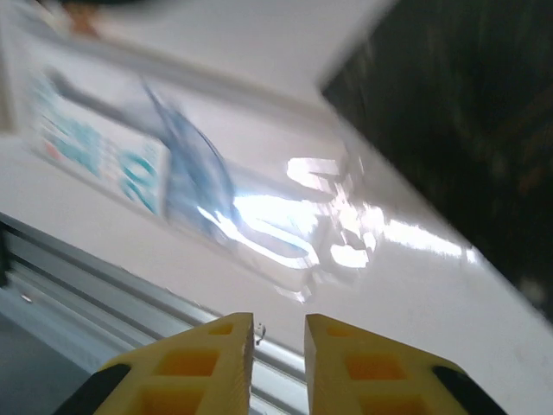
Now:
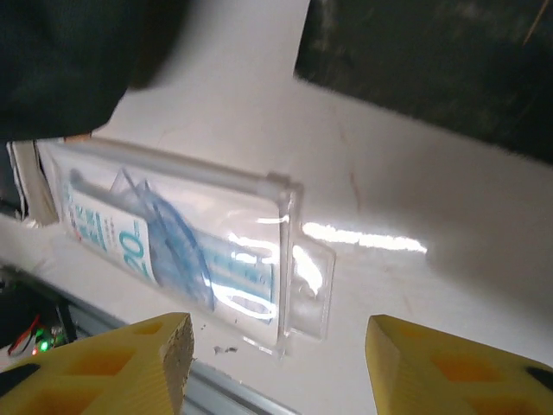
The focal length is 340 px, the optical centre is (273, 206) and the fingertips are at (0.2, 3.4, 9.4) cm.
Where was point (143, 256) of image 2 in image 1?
[153, 187]
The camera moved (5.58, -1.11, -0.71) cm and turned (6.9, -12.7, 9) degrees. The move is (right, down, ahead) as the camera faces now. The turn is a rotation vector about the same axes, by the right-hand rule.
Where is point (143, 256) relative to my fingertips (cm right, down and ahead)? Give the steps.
In image 1: (153, 187)
Lens distortion: small
With the camera's turn undone = (153, 187) rotated by (-6.9, 12.7, -9) degrees = (234, 240)
Parallax in x = 234 − 143 = 91 px
Pixels from centre = 234 − 273 = -39 px
Depth = (focal length × move right − pixels from centre × move ahead) ÷ parallax = (340 × 5.58 − (-39) × (-0.71)) ÷ 91 = (1897.2 − 27.69) ÷ 91 = 1869.51 ÷ 91 = 20.5 cm
Right of the camera = (x − centre x) × depth ÷ focal length = (143 − 273) × 20.5 ÷ 340 = -7.8 cm
Down from the camera = (y − centre y) × depth ÷ focal length = (256 − 206) × 20.5 ÷ 340 = 3.0 cm
Offset = (right, down, depth) − fingertips = (-7.8, 3.0, 20.5) − (0.2, 3.4, 9.4) = (-8.0, -0.4, 11.1) cm
Between the fingers? no
